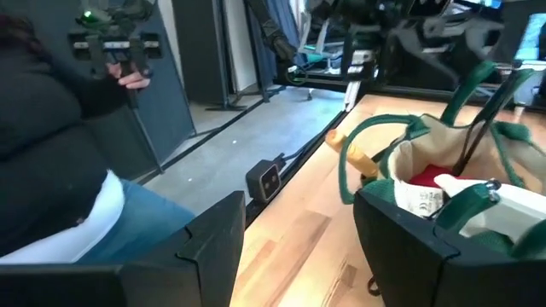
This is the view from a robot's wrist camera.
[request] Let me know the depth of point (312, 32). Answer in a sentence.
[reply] From the viewpoint of this photo, point (312, 32) is 2.744 m away.
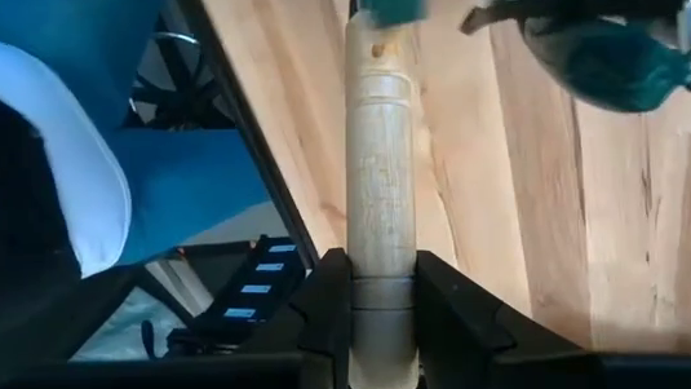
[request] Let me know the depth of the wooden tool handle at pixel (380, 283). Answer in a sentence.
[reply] From the viewpoint of this photo, the wooden tool handle at pixel (380, 283) is 0.094 m away.
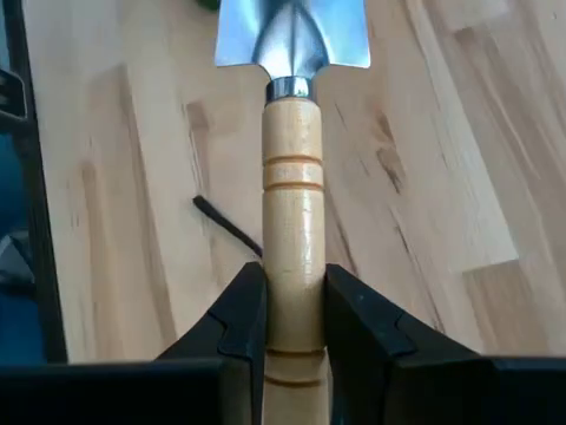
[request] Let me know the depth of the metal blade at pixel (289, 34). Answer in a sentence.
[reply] From the viewpoint of this photo, the metal blade at pixel (289, 34) is 0.112 m away.
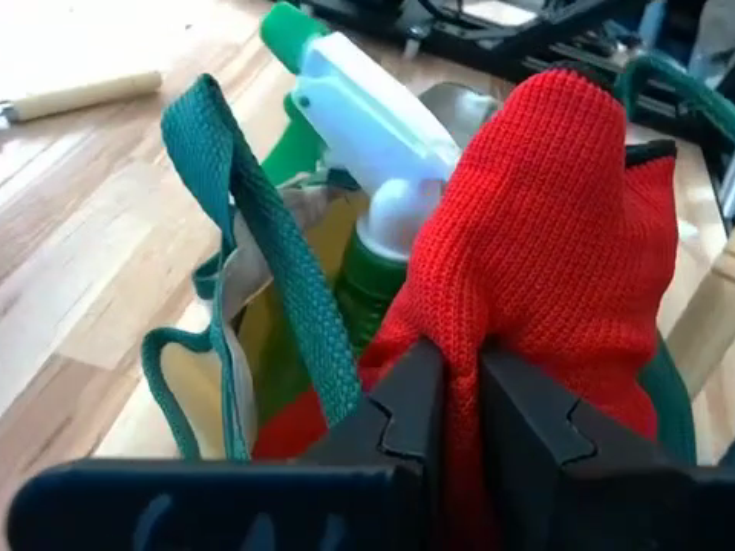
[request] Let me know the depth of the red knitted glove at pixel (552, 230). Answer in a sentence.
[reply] From the viewpoint of this photo, the red knitted glove at pixel (552, 230) is 0.096 m away.
